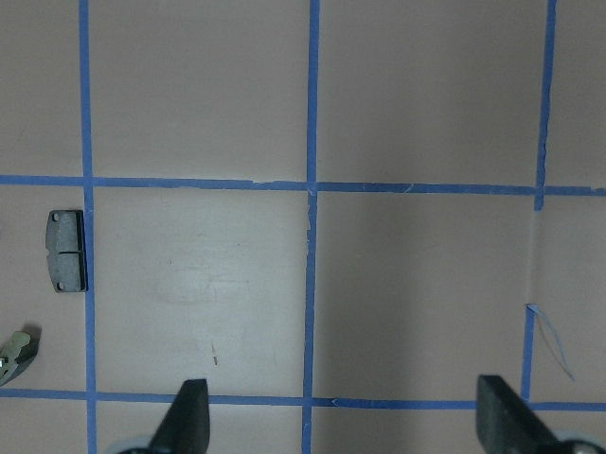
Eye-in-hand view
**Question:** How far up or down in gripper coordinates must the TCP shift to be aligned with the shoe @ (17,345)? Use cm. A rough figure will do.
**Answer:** 10 cm down

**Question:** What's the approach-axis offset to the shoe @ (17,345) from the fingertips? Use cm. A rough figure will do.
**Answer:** Approximately 29 cm

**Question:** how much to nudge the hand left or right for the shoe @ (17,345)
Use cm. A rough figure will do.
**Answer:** 32 cm to the left

